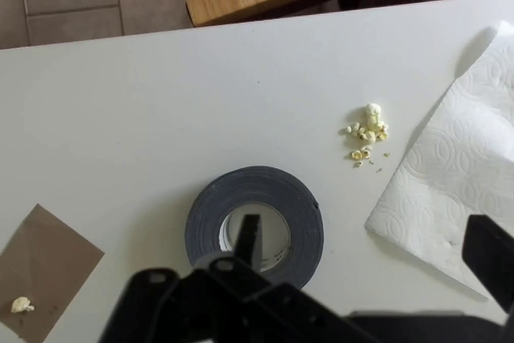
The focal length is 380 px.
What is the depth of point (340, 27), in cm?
42.6
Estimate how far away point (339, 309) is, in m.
0.46
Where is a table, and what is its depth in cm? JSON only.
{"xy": [112, 113], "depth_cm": 45.6}
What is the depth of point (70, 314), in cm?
49.0
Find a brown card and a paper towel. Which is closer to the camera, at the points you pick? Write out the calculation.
Brown card: pixel (43, 263), depth ≈ 48.5 cm
Paper towel: pixel (473, 149), depth ≈ 42.3 cm
Comparison: 42.3 < 48.5
Answer: paper towel
